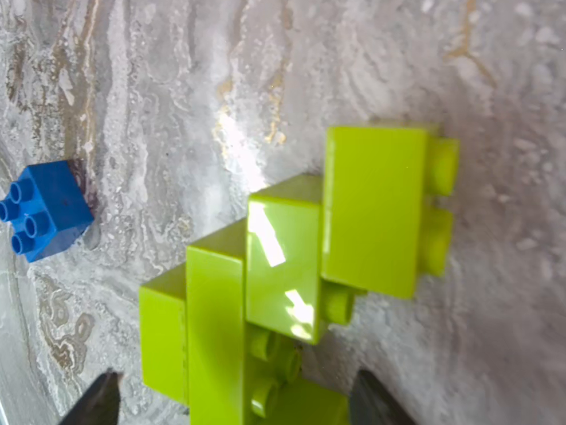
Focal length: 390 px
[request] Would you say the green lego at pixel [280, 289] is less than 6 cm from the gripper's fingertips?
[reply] yep
